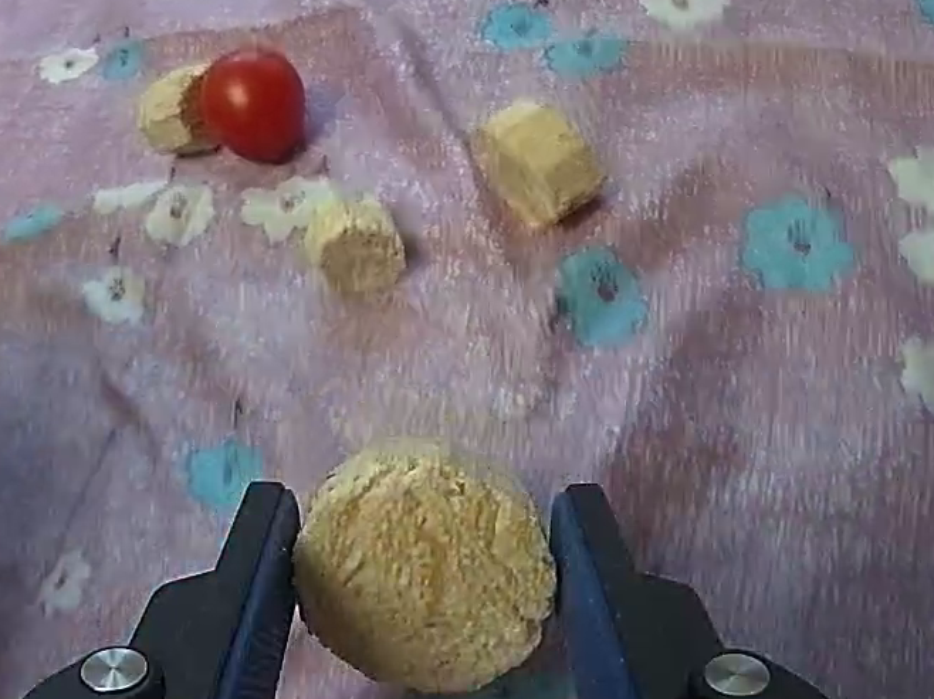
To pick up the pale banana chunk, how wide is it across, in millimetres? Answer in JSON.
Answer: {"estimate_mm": 34}
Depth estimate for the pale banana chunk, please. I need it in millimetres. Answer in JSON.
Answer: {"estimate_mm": 103}
